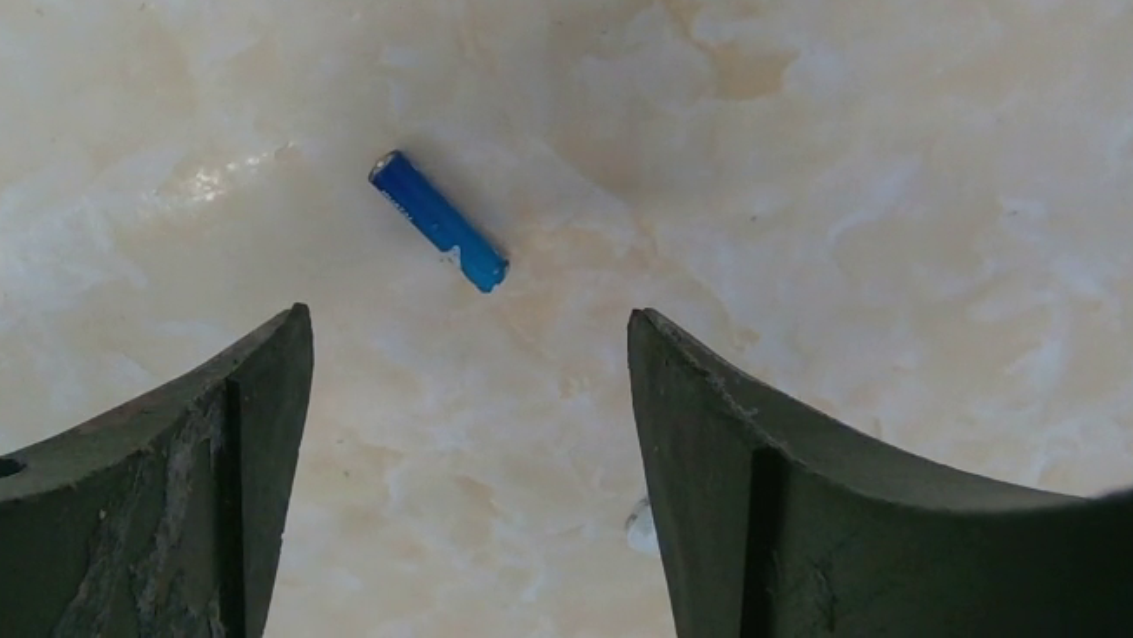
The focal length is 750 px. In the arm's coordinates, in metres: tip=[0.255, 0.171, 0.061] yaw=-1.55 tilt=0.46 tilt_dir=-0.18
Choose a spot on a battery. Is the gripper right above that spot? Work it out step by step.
Battery: pixel (440, 221)
Spot straight below the gripper: (454, 233)
Offset right in the image ≈ -0.004 m
Offset up in the image ≈ 0.003 m
Image right, in the arm's axes = (cos(yaw), sin(yaw)) = (cos(-1.55), sin(-1.55)) = (0.021, -1.000)
Image up, in the arm's axes = (-sin(yaw), cos(yaw)) = (1.000, 0.021)
Move = offset right * image right + offset up * image up = -0.004 * (0.021, -1.000) + 0.003 * (1.000, 0.021) = (0.003, 0.004) m
Target = tip + move = (0.255, 0.171) + (0.003, 0.004) = (0.258, 0.175) m
Length of the move = sqrt(0.003^2 + 0.004^2) = 0.005 m
Lined up (within 0.02 m)? 0.005 < 0.02, so yes
